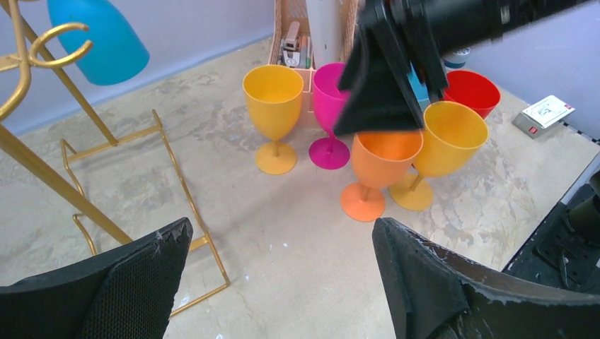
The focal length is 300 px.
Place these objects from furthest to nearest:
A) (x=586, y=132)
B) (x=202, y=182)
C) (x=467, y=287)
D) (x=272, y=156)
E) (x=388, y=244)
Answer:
(x=586, y=132), (x=272, y=156), (x=202, y=182), (x=388, y=244), (x=467, y=287)

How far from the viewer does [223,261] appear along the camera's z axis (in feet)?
1.428

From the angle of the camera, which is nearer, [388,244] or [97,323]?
[97,323]

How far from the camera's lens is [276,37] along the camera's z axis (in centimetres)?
66.1

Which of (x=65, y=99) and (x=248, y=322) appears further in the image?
(x=65, y=99)

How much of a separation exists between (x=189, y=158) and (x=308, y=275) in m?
0.291

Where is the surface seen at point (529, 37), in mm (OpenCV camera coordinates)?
(484, -290, 646)

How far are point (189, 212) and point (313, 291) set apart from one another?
227 millimetres

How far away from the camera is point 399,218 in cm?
48.9

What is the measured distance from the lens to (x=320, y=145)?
0.566m

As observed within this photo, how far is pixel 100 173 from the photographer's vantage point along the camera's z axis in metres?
0.513

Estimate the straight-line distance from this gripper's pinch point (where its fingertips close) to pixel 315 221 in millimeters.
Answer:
336

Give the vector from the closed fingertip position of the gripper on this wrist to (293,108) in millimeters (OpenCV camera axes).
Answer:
(-7, -112, 265)

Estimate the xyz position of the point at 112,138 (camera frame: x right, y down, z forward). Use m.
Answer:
(-0.309, -0.054, 0.485)

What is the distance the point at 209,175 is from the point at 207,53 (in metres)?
0.361

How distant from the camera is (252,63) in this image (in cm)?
70.9

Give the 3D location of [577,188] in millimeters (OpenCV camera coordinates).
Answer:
(492, 28, 543)

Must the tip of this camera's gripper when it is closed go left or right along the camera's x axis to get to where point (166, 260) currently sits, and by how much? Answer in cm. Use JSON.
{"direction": "left", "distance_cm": 4.7}

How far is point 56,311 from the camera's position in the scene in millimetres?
67

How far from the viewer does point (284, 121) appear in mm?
426

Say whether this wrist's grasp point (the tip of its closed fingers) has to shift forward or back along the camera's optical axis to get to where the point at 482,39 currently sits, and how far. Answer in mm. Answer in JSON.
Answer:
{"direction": "forward", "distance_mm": 48}

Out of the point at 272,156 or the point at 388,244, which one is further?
the point at 272,156

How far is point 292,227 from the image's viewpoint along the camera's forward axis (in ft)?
1.548

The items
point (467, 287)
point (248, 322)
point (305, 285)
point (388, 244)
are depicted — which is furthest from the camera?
point (305, 285)

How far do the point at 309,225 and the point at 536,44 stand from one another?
2.060 ft

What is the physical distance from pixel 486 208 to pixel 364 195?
0.210 metres

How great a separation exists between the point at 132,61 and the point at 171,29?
0.305 meters
